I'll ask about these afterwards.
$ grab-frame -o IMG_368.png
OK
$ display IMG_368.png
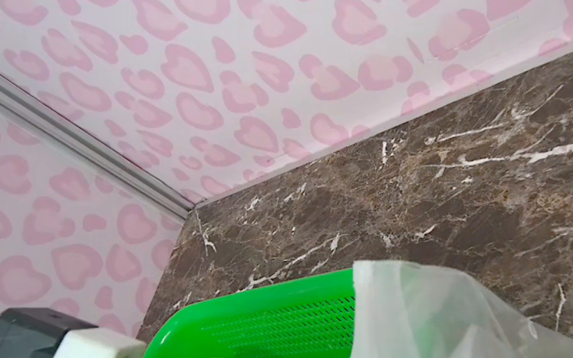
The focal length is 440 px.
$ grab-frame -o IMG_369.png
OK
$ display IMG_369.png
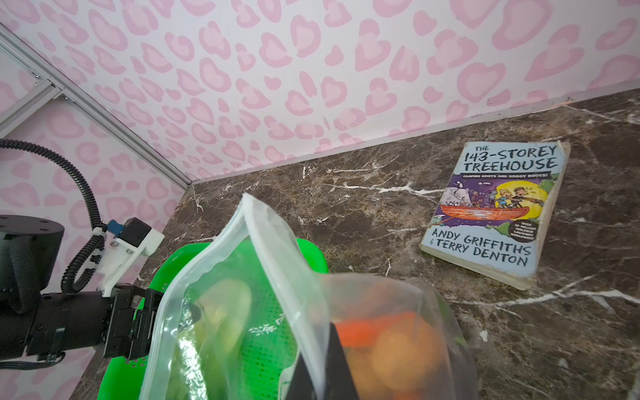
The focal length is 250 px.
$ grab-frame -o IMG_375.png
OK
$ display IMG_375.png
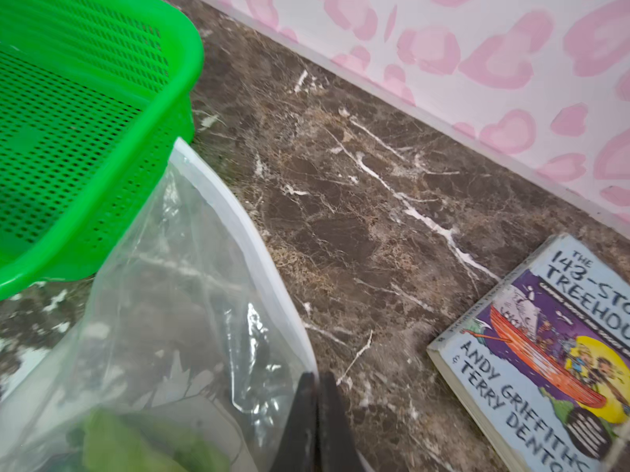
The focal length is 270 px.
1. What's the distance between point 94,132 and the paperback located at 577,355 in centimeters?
51.9 centimetres.
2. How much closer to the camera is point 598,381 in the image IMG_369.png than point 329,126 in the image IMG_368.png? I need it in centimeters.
44.2 centimetres.
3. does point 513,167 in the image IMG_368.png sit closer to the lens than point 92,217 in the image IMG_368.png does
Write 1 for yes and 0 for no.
1
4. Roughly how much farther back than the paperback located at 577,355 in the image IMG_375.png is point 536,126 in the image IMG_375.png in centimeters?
8.5 centimetres.
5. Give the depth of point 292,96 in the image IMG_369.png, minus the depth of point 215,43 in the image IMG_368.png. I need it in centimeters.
-10.2 centimetres.
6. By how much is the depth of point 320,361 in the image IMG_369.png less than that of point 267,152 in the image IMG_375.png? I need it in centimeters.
23.5 centimetres.
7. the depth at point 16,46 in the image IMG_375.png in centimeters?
31.8 centimetres.
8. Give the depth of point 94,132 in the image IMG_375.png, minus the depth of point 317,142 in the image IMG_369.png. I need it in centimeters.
-33.5 centimetres.
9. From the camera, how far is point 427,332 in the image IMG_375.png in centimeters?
25.2 centimetres.
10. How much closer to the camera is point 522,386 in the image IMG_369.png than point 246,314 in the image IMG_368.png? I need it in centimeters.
18.8 centimetres.
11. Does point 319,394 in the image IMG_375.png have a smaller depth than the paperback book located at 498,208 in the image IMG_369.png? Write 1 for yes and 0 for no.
1
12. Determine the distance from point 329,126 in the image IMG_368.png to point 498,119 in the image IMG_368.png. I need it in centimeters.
28.2 centimetres.
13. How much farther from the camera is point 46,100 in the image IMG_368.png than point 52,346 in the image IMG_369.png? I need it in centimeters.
59.9 centimetres.
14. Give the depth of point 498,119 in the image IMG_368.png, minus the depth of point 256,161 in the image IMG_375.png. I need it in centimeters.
14.6 centimetres.
